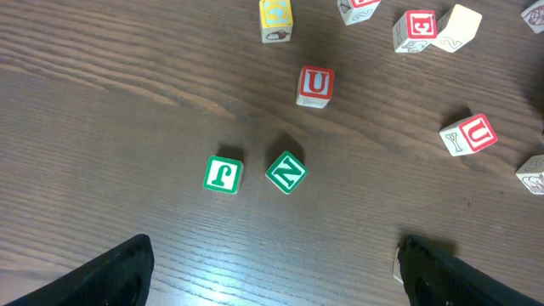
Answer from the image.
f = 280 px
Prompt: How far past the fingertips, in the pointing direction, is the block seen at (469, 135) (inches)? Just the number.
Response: 6.7

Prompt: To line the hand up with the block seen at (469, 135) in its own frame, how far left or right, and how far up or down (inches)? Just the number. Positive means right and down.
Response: (7.3, 1.1)

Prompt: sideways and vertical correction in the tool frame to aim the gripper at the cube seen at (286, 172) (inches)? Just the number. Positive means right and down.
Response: (0.4, 2.1)

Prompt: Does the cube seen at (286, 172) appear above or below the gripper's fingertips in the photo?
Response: above

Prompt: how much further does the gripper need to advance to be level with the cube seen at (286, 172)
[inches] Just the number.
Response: 5.7

